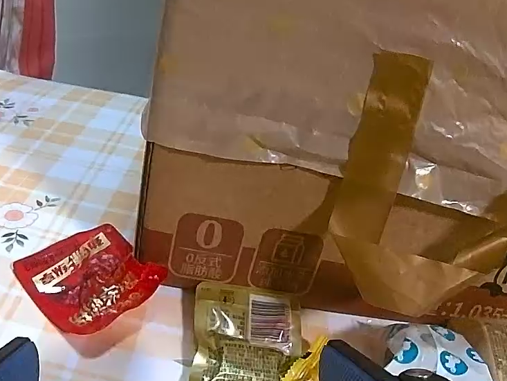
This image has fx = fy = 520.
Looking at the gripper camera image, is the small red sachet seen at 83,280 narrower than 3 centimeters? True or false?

False.

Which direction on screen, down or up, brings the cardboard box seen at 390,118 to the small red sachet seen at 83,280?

Down.

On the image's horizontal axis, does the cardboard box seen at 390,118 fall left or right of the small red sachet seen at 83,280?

Right.

